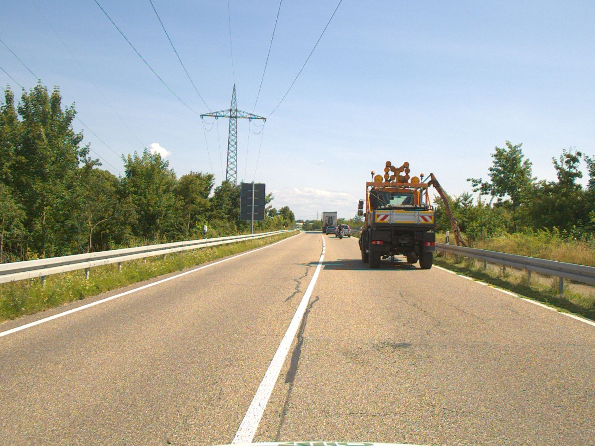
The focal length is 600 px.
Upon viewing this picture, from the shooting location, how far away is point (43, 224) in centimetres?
3295

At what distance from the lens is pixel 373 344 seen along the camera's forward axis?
769cm

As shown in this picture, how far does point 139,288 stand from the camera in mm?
13656

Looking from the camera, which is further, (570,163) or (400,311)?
(570,163)

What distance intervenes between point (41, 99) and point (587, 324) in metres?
24.8

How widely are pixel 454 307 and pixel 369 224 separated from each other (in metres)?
11.6

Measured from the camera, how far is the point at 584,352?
735cm

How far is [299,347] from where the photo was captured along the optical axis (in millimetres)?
7386

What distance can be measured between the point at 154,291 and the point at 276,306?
328 cm

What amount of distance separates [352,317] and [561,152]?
32379 millimetres

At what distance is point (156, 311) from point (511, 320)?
5.88 metres

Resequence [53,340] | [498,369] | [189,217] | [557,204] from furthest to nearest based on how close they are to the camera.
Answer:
[189,217] > [557,204] > [53,340] > [498,369]

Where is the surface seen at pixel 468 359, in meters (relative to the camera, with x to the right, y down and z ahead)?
(1.94, 1.48, 6.83)

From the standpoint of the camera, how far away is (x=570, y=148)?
126ft

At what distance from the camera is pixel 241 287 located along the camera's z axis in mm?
14249

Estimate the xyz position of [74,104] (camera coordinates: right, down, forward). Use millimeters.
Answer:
(-10152, -5158, 27287)

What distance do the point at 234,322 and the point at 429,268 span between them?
41.6 ft

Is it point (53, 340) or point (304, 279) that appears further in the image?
point (304, 279)

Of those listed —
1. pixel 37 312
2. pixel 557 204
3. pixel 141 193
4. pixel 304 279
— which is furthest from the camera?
pixel 141 193

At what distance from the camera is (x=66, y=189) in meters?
32.9

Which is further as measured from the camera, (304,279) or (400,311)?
(304,279)

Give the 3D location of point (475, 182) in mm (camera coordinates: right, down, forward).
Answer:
(11880, -2587, 40230)

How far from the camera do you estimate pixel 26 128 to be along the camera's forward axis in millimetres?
26378
